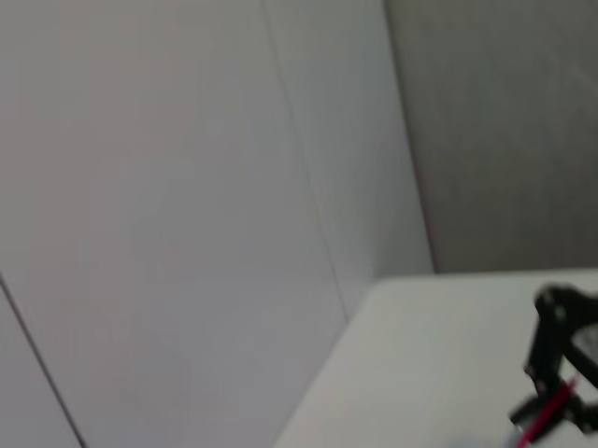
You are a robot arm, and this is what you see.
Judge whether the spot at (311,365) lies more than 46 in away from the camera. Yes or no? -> no
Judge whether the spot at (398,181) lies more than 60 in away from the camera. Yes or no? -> no
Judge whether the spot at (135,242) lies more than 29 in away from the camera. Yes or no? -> no
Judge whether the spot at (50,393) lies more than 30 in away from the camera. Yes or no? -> no
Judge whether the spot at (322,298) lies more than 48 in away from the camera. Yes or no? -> no
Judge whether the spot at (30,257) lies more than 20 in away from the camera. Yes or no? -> no
